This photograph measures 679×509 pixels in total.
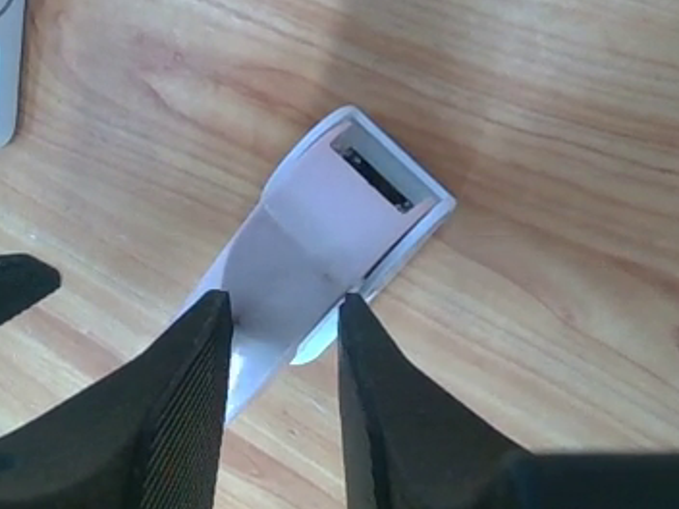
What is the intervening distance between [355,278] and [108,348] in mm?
115

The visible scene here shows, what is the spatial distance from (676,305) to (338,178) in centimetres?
6.4

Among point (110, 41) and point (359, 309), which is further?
point (110, 41)

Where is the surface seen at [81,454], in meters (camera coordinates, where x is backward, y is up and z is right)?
(-0.078, -0.019, -0.024)

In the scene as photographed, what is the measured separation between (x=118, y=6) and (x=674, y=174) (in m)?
0.12

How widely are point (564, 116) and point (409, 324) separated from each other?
5.7 cm

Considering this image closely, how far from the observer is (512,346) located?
170 mm

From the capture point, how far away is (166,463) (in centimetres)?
8.6

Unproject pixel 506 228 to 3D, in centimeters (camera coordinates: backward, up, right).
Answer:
(-16.0, 0.5, 3.2)

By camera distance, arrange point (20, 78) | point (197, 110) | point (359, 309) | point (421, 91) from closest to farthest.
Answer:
point (359, 309), point (421, 91), point (197, 110), point (20, 78)

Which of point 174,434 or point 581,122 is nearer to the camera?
point 174,434

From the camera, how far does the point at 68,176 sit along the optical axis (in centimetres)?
21.4

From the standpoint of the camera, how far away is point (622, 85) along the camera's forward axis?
13.9cm

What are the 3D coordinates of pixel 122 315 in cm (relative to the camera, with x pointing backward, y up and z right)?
(-22.5, -1.6, -5.9)

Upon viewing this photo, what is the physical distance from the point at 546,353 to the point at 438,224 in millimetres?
34

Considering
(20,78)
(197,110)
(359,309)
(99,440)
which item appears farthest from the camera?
(20,78)

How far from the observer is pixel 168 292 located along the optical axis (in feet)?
0.70

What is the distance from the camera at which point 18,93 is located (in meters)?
0.21

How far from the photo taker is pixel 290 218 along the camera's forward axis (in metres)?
0.14

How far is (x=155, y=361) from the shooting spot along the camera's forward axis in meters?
0.11

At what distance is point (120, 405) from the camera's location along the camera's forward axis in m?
0.09

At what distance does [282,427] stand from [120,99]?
0.09 m
